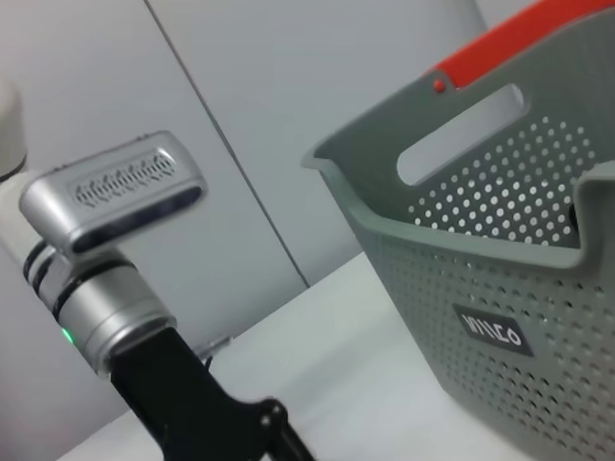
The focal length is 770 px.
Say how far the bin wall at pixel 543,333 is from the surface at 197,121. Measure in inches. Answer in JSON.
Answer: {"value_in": 23.6}
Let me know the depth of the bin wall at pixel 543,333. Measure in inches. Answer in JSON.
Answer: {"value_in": 12.9}
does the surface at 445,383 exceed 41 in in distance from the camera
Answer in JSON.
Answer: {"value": false}
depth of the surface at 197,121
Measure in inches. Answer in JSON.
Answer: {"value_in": 33.8}
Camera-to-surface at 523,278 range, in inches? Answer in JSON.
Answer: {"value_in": 12.3}
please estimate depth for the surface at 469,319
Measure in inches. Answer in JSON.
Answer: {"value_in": 15.2}
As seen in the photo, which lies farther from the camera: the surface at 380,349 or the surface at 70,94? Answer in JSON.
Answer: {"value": "surface at 70,94"}
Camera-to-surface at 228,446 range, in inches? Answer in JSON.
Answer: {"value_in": 16.0}
